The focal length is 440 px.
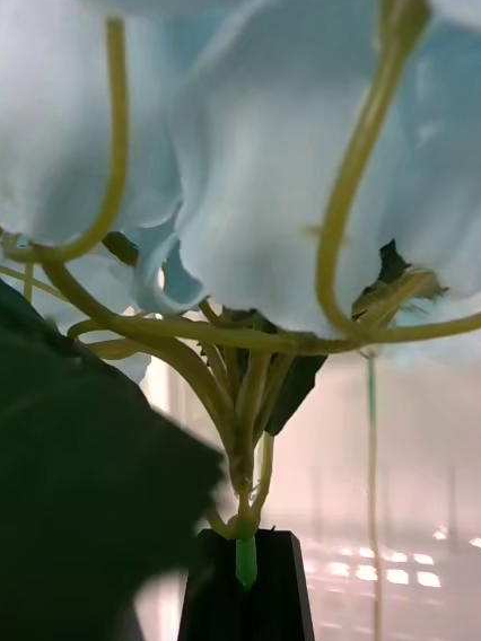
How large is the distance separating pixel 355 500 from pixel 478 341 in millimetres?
167

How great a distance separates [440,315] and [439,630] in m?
0.261

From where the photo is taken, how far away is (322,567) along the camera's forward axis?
37.9 centimetres

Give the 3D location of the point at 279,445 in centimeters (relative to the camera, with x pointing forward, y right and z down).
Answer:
(39.3, 3.5, 11.1)

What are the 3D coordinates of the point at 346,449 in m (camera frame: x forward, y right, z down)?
(0.377, 0.090, 0.111)

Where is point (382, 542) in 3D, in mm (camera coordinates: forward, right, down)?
(368, 119, 187)

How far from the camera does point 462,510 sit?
0.351 meters

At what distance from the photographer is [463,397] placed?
1.149 feet

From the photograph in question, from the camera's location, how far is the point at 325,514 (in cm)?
38.2

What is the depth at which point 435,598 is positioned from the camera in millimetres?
353

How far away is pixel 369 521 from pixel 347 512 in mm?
20

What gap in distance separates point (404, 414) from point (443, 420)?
30 millimetres

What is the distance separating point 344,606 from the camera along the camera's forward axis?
0.374 metres

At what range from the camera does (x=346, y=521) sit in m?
0.377

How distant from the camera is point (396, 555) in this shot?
0.364m

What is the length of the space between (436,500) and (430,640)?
11.9 cm

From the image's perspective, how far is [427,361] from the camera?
35.7cm

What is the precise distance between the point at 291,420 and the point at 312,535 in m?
0.102
